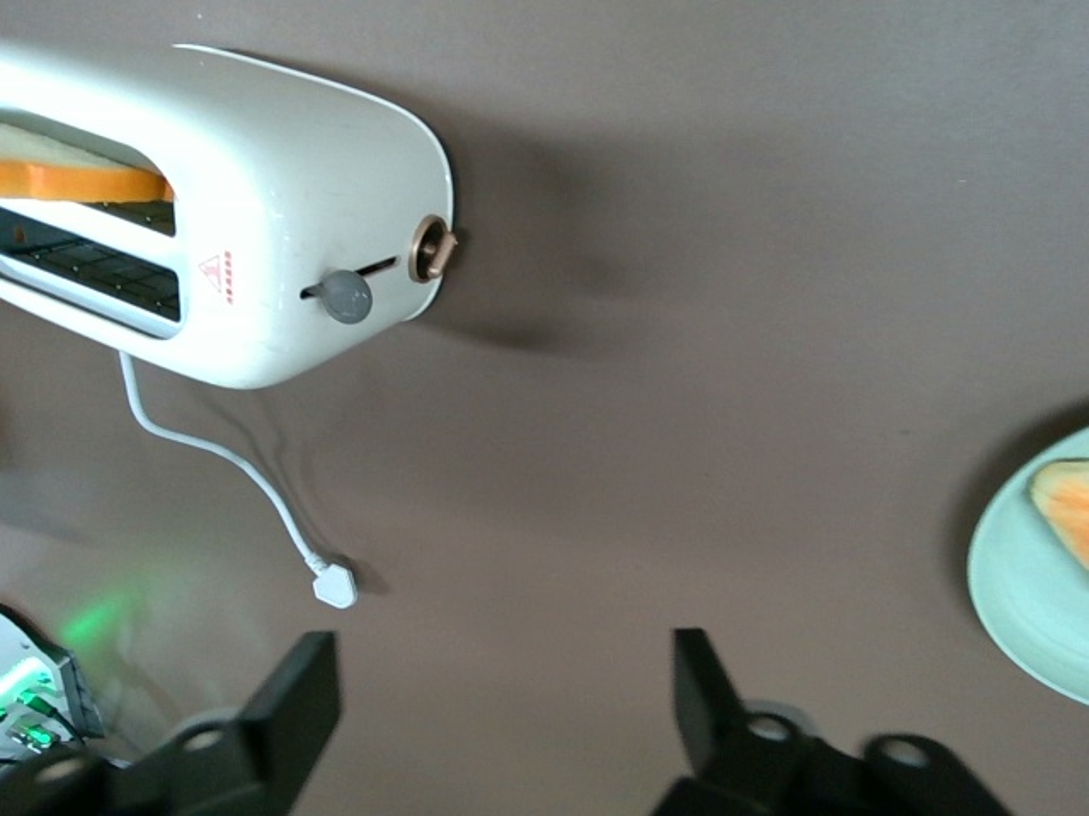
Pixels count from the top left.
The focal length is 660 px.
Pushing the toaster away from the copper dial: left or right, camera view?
left
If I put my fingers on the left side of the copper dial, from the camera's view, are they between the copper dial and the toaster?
yes
